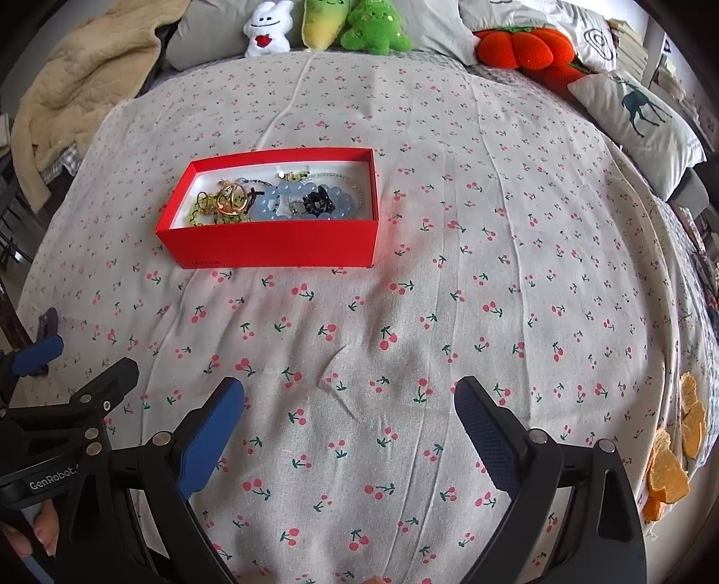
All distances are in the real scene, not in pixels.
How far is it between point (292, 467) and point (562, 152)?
0.56 metres

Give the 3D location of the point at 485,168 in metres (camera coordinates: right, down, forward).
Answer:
(0.167, -0.168, 0.286)

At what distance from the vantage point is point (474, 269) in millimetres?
226

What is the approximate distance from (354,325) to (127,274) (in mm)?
247

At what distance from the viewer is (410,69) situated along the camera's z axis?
35.2 centimetres

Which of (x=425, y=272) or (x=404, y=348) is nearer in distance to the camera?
(x=404, y=348)

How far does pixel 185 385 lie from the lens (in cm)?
17.7

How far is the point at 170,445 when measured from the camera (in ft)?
0.20

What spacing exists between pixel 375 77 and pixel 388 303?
0.39 m

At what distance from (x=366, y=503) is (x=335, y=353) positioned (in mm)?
109

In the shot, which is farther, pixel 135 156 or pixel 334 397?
pixel 135 156

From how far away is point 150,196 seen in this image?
0.871ft

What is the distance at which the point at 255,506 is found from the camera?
0.13 metres

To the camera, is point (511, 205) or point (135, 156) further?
point (135, 156)

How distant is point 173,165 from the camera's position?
29.5 centimetres

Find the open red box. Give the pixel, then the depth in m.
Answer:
(274, 242), 0.202 m

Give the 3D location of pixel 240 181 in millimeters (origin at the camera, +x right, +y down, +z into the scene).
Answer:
(-104, -113, 225)

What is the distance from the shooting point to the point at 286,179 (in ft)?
0.75
